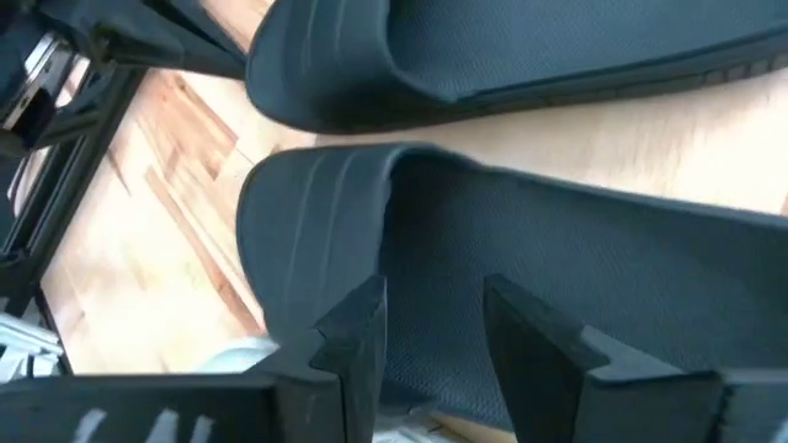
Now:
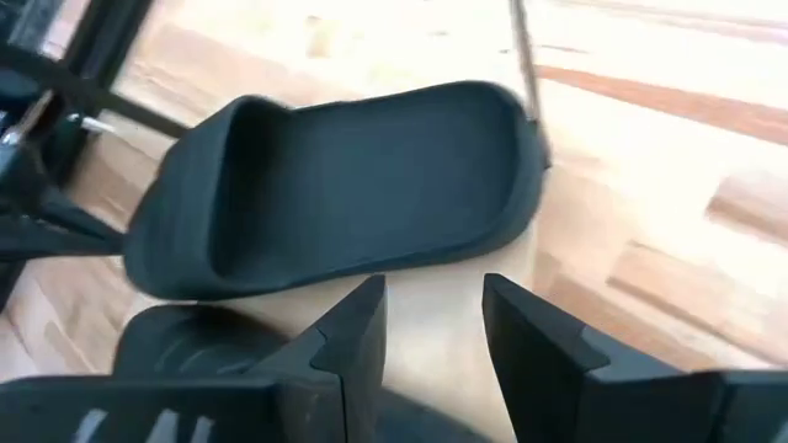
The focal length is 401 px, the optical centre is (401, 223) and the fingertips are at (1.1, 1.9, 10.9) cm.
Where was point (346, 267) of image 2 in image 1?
[548, 77]
